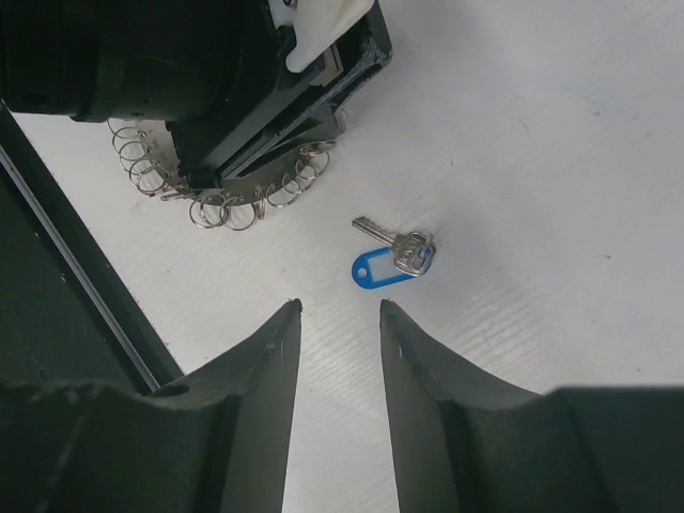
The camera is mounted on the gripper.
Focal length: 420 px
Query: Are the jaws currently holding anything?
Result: No, they're open and empty.
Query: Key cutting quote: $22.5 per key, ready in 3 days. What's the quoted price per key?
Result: It's $22.5 per key.
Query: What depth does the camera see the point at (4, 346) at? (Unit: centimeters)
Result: 31.7
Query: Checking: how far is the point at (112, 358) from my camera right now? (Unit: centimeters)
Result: 30.0
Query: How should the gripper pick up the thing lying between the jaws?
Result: Close gently on the metal key's head and lift slowly so the attached tag comes along.
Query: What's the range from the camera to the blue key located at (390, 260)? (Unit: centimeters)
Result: 25.0
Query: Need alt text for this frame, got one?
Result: A metal key with a blue tag lies on a pale surface in front of an open gripper, near a dark device with metal rings.
